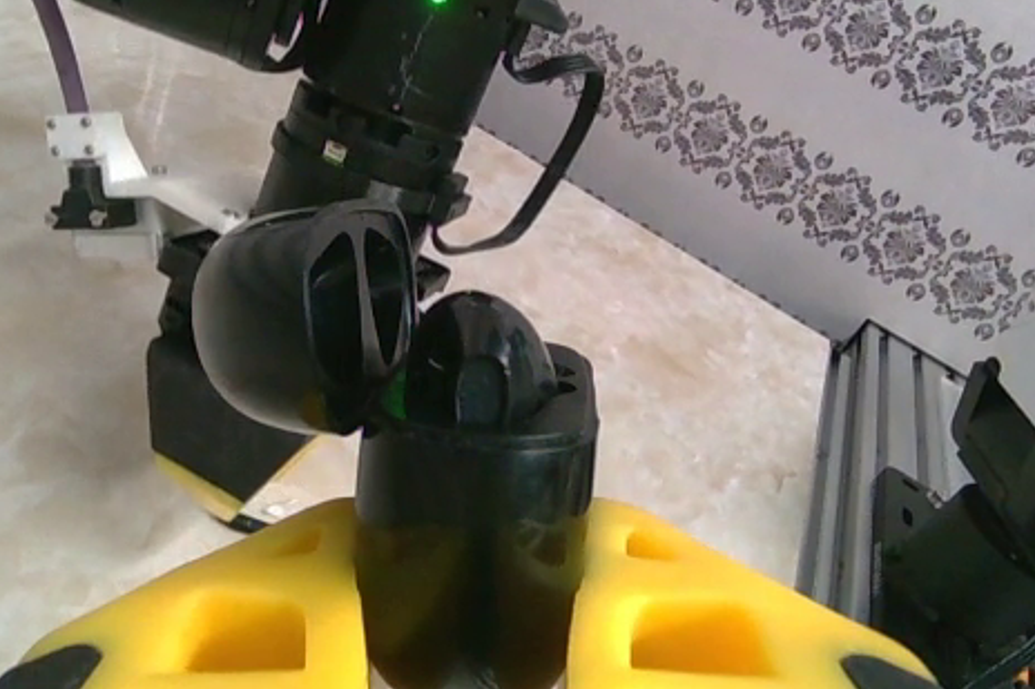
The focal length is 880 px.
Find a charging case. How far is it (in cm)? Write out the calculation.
Location: (478, 520)
Edges: (357, 490), (585, 520)
Span in pixels = √((585 - 357)² + (520 - 490)²) = 230 px
Physical span ≈ 1.9 cm
Depth = focal length · physical span / span in pixels = 880 · 1.9 / 230 = 7.3 cm
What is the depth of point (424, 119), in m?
0.260
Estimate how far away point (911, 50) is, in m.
0.657
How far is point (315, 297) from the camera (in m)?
0.076
